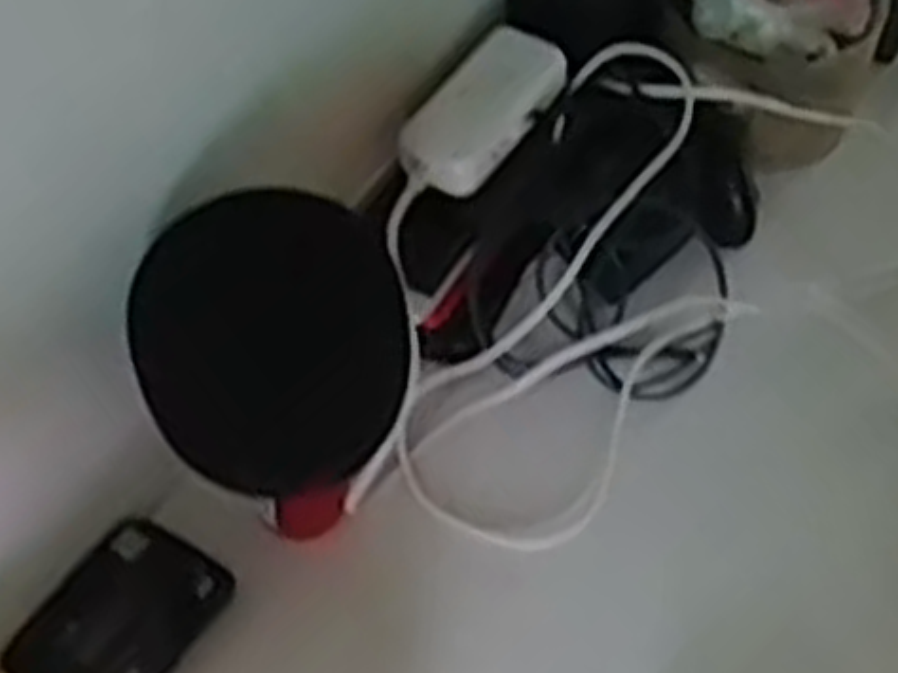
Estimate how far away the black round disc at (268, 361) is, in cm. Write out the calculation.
Edge pixels: (274, 186), (274, 500)
Physical size: about 13.1 cm
Size in pixels = 500 - 186 = 314 px
Focal length: about 1460 px
Distance from the camera = focal length * physical size / size in pixels = 1460 * 13.1 / 314 = 60.9 cm
